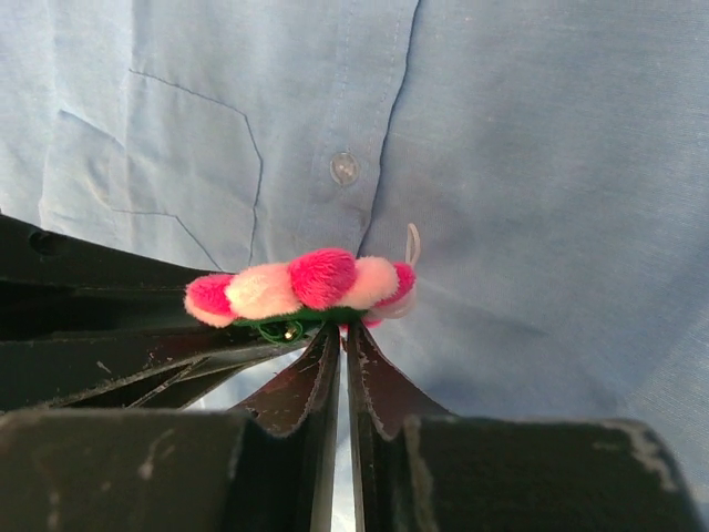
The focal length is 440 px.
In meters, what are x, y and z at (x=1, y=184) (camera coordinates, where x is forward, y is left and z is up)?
(0.319, 0.262, 0.063)

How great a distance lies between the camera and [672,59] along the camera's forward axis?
0.100 m

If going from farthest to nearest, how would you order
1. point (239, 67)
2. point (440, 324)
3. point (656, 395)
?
point (239, 67), point (440, 324), point (656, 395)

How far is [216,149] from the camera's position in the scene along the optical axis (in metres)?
0.202

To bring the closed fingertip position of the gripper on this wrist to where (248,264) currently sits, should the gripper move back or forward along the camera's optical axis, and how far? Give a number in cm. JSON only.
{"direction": "forward", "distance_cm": 5.9}

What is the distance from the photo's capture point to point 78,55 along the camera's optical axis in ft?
0.815

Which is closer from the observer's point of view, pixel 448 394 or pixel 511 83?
pixel 511 83

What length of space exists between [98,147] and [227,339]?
0.192 meters

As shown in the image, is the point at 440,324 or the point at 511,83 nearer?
the point at 511,83

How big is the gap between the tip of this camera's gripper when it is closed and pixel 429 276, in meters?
0.035

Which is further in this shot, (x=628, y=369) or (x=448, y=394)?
(x=448, y=394)

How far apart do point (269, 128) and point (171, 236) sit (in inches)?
3.87

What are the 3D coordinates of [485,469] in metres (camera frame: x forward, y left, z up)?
(0.031, -0.009, -0.014)

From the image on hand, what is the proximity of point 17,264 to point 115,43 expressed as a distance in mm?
170

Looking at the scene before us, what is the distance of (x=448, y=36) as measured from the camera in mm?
129

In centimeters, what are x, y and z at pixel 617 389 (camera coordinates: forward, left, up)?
(12.4, -7.6, -3.5)

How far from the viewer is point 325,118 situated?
6.37 inches

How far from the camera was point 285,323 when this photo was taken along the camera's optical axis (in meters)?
0.130

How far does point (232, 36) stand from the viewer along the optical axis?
17.9cm

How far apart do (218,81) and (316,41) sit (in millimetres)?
57

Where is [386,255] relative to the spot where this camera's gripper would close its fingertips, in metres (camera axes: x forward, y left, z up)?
(0.012, -0.015, 0.025)

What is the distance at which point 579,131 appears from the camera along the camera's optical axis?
0.377 ft

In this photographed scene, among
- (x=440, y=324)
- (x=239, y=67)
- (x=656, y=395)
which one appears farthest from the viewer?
(x=239, y=67)

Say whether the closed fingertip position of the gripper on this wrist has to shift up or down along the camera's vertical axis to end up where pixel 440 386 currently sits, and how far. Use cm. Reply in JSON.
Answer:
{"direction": "down", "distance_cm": 2.3}

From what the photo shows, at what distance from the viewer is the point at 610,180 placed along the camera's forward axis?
113 mm

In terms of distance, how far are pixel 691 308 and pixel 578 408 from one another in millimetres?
43

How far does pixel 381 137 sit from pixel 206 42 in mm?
99
